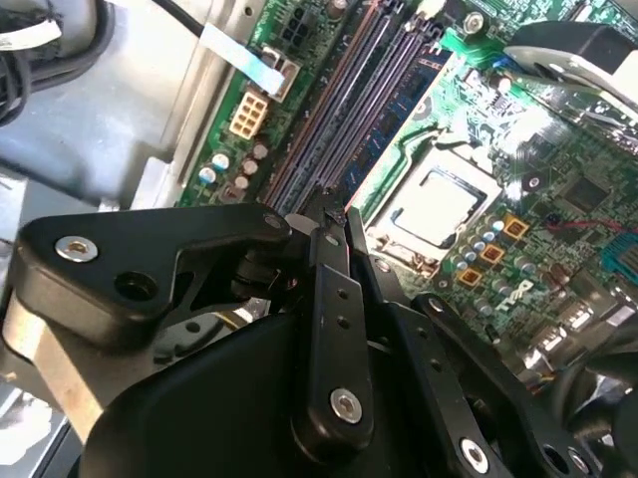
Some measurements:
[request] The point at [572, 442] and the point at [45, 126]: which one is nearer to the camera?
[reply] The point at [572, 442] is closest.
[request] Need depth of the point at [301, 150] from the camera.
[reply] Close to 7.2 inches.
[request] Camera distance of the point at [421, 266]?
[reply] Depth: 8.8 inches.
